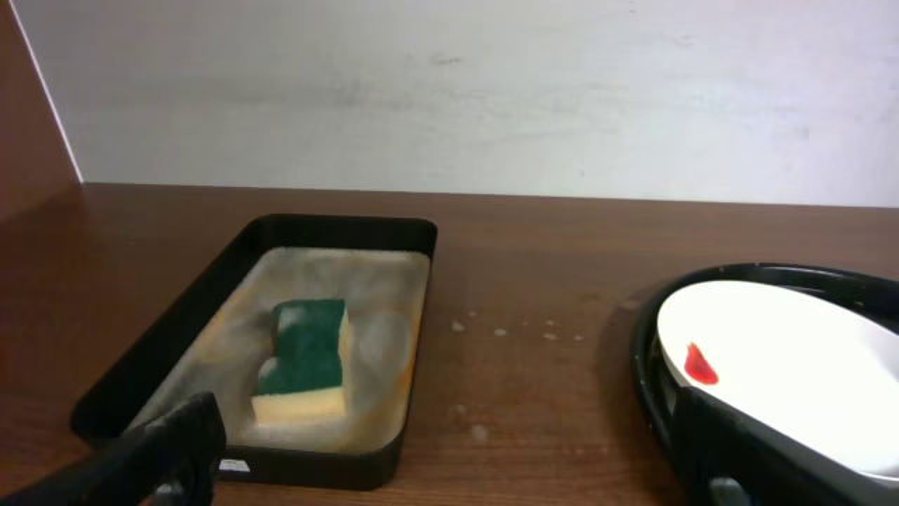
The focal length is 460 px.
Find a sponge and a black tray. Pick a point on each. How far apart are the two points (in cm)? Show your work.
Sponge: pixel (298, 394), depth ~ 28.1 cm
Black tray: pixel (107, 408), depth ~ 26.9 cm
Difference in the image plane ~ 11.1 cm
Depth difference = 28.1 - 26.9 = 1.2 cm
Distance = sqrt(difference in the image plane**2 + depth difference**2) = sqrt(11.1**2 + 1.2**2) = 11.2 cm
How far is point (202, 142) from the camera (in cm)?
60.9
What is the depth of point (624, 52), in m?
0.531
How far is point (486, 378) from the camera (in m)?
0.331
